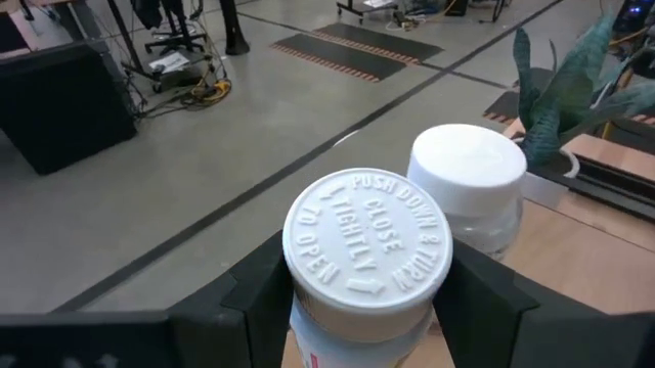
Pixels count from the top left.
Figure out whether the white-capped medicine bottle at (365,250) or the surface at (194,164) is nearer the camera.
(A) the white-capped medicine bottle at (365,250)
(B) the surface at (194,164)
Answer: (A)
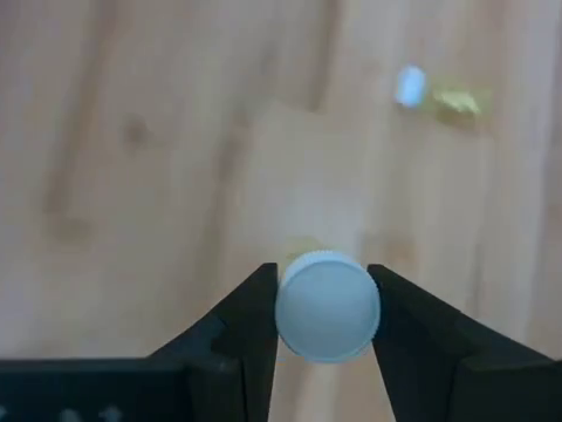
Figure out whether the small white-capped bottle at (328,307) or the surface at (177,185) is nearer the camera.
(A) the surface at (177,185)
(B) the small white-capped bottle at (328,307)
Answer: (B)
